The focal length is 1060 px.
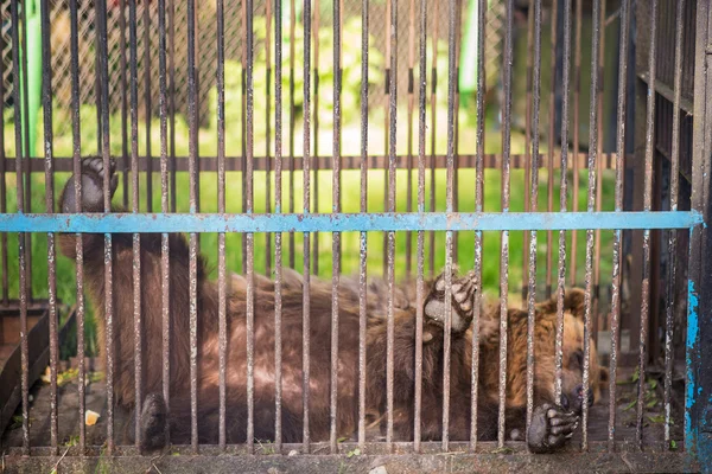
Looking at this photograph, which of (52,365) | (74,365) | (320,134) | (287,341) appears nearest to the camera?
(52,365)

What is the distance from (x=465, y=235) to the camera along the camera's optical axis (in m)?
8.60

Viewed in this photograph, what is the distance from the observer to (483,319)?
5.25 m

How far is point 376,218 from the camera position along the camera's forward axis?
13.7 ft

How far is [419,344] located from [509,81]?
43.7 inches

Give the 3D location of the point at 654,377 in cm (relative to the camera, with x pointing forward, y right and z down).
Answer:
(571, 161, 76)

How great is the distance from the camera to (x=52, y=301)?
4145mm

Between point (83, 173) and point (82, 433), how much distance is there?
1052mm

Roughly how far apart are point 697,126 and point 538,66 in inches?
27.8

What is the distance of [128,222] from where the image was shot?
4.14 m

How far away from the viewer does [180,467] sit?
170 inches

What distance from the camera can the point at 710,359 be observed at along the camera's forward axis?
14.3ft

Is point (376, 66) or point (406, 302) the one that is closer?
point (406, 302)

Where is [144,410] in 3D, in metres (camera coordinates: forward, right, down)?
(4.34, -0.87, 0.71)

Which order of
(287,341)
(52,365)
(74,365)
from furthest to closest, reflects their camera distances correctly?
(74,365), (287,341), (52,365)

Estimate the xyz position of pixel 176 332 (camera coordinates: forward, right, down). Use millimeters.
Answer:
(4801, -813, 432)

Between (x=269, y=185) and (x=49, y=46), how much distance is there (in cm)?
175

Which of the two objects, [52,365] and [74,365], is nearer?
[52,365]

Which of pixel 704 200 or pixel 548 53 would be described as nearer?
pixel 704 200

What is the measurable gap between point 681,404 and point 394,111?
7.22ft

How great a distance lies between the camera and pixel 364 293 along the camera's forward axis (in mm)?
4242

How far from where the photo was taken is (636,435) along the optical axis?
4445 mm

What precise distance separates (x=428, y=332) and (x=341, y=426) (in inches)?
26.3
